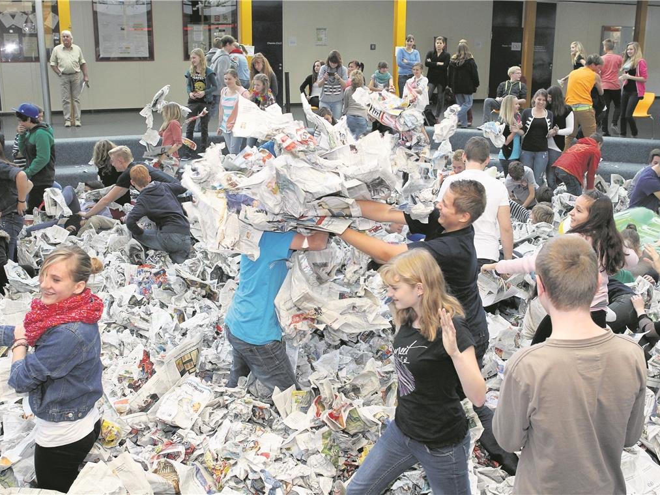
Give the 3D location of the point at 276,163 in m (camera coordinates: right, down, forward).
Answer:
(-0.23, -0.36, 3.16)

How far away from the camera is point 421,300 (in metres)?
2.55

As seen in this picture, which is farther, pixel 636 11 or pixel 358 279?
pixel 636 11

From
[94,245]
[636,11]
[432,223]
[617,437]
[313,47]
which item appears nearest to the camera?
[617,437]

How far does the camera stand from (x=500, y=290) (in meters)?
4.89

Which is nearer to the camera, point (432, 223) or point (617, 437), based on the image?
point (617, 437)

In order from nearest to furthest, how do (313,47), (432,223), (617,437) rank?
(617,437) → (432,223) → (313,47)

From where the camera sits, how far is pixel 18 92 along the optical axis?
35.1ft

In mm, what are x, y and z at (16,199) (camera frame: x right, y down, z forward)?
(-2640, -403, 6127)

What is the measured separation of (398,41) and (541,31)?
5.42m

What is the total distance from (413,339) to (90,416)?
131 cm

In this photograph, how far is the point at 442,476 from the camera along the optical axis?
2.59 m

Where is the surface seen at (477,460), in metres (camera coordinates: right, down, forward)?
(0.71, 1.02, 3.47)

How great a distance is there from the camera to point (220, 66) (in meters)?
10.2

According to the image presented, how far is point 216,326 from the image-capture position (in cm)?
458

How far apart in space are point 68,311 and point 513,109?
700 cm

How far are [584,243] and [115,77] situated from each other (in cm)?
1276

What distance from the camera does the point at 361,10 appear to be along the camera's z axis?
49.6 ft

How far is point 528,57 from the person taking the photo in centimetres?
1728

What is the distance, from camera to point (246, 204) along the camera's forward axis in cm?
332

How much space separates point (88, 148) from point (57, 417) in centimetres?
762

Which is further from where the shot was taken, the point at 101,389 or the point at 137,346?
the point at 137,346

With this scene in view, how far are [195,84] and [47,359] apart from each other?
25.3ft
